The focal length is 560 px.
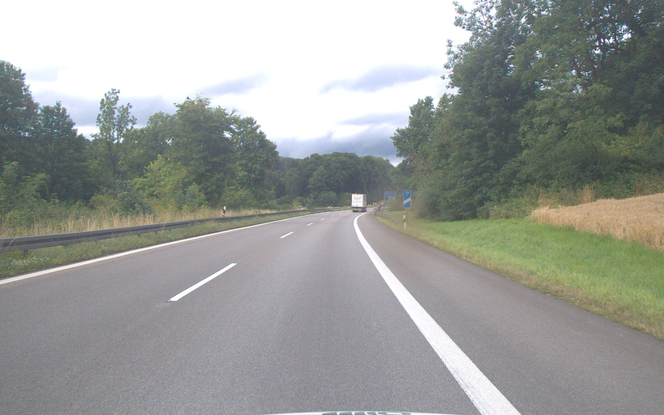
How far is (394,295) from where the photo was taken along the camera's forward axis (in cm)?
984

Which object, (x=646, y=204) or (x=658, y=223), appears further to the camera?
(x=646, y=204)

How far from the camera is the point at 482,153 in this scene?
3651 cm

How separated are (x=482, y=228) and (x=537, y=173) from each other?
29.5 ft

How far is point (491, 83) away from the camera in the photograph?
36.7 m

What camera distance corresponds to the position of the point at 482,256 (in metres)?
16.2

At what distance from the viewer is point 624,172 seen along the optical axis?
28142 mm

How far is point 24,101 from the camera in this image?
6505cm

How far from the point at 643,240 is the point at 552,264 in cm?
447

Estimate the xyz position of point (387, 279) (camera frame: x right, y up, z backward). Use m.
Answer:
(1.18, -1.46, -11.96)

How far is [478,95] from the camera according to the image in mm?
37460

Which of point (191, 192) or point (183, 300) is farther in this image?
point (191, 192)

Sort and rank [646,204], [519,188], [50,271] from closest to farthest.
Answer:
[50,271] < [646,204] < [519,188]

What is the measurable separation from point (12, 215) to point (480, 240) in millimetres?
15666

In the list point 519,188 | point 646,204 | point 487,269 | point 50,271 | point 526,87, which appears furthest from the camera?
point 526,87

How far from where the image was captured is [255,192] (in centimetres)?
7152

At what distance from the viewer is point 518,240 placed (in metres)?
17.8

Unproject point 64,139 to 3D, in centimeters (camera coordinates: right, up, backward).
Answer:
(-3309, 805, -6950)

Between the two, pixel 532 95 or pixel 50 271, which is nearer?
pixel 50 271

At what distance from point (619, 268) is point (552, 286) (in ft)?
6.95

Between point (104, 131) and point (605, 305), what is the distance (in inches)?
2937

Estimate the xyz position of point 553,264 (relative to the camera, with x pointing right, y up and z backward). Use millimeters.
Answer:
(5265, -1285, -13239)

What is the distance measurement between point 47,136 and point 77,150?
12.5ft
